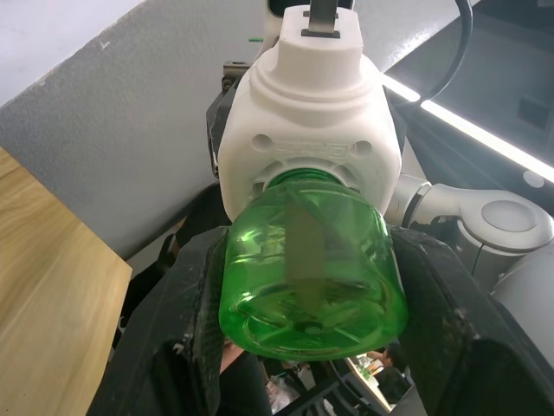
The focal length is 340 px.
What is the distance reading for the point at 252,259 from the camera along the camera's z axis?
7.3 cm

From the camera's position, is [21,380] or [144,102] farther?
[144,102]

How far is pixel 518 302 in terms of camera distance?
0.723ft

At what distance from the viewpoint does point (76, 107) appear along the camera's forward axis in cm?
58.8

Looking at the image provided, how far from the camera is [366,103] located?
3.52 inches

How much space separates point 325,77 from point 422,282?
0.172ft

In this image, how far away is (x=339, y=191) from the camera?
84mm

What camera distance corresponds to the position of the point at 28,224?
0.379 meters

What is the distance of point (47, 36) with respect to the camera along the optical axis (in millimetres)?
493

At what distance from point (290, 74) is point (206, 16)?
59.9 centimetres

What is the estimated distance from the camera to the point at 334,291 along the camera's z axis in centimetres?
6.8

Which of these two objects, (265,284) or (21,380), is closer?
(265,284)

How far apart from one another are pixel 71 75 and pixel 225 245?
606mm

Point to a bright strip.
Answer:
[472, 131]

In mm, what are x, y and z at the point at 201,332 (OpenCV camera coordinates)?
(-14, 22, 61)

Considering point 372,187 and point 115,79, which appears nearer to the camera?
point 372,187

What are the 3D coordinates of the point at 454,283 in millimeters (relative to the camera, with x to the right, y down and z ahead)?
(34, 15, 65)

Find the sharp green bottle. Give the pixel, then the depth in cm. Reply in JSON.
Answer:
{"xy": [311, 268], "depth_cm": 6.8}

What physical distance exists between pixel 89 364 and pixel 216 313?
1.112ft
